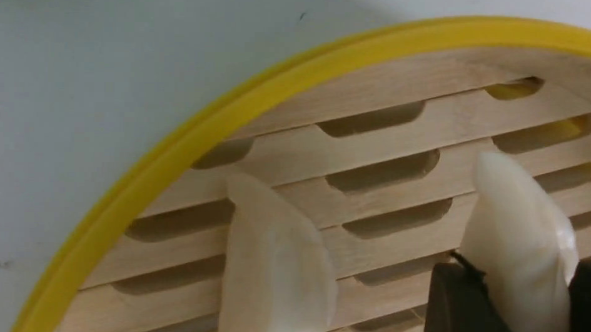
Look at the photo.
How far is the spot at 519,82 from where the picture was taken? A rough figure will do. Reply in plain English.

In this image, the depth of the spot at 519,82 is roughly 163 mm.

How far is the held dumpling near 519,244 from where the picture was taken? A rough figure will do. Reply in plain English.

In this image, the depth of the held dumpling near 519,244 is roughly 109 mm.

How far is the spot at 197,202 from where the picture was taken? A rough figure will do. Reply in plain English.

In this image, the depth of the spot at 197,202 is roughly 142 mm.

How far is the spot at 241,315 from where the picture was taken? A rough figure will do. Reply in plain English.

In this image, the depth of the spot at 241,315 is roughly 127 mm.

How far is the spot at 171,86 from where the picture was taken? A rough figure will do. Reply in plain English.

In this image, the depth of the spot at 171,86 is roughly 169 mm.

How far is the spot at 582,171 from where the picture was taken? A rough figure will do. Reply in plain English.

In this image, the depth of the spot at 582,171 is roughly 167 mm.

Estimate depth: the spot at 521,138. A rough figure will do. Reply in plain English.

The spot at 521,138 has a depth from the camera of 162 mm.

